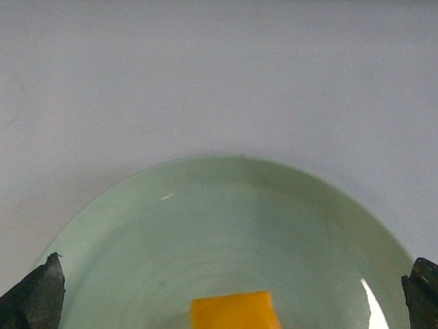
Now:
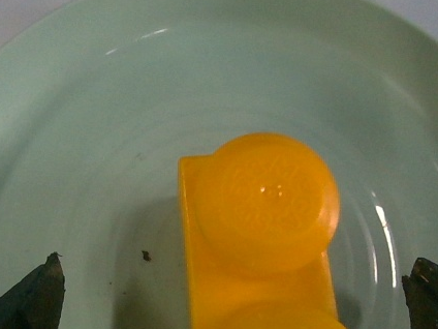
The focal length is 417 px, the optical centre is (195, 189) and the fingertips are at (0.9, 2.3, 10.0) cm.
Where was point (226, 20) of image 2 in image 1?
[222, 185]
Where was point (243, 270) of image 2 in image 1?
out of view
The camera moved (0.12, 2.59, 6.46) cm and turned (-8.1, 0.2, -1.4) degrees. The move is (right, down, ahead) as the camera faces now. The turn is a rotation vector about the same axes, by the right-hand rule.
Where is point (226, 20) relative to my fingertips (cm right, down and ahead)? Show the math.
In image 1: (222, 185)
Lens distortion: small
Corrected for the turn = (222, 185) rotated by (8.1, -0.2, 1.4) degrees = (222, 126)
Shift in y = 126 − 20 = 106 px
Pixels from centre = 126 − 189 = -63 px
Depth = (focal length × move down − pixels from centre × move ahead) / shift = (417 × 2.59 − (-63) × 6.46) / 106 = (1080.03 − (-406.98)) / 106 = 1487.01 / 106 = 14.0 cm
Right of the camera = (x − centre x) × depth / focal length = (226 − 195) × 14.0 / 417 = 1.0 cm
Down from the camera = (y − centre y) × depth / focal length = (20 − 189) × 14.0 / 417 = -5.7 cm
From the fingertips = (right, down, depth) − fingertips = (1.0, -5.7, 14.0) − (0.9, 2.3, 10.0) = (0.1, -8.0, 4.0) cm
Would the fingertips close on that exact spot? no
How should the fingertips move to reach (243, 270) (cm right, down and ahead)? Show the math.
In image 1: out of view, so can't triangulate
Estimated depth ≈ 8.0 cm
Right of the camera = (x − centre x) × depth / focal length = (243 − 195) × 8.0 / 417 = 0.9 cm
Down from the camera = (y − centre y) × depth / focal length = (270 − 189) × 8.0 / 417 = 1.6 cm
From the fingertips = (right, down, depth) − fingertips = (0.9, 1.6, 8.0) − (0.9, 2.3, 10.0) = (0.0, -0.7, -2.0) cm
Would the fingertips close on that exact spot? maybe
